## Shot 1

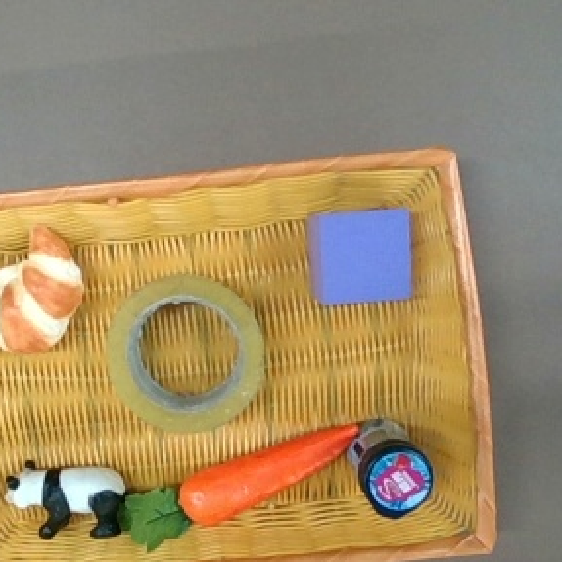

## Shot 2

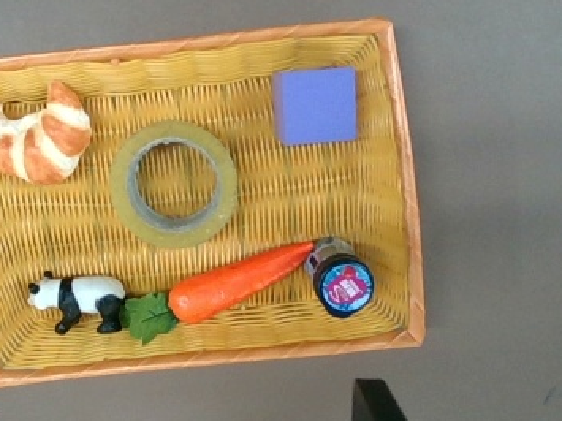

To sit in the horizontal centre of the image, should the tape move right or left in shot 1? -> right
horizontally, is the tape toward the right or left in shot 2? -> left
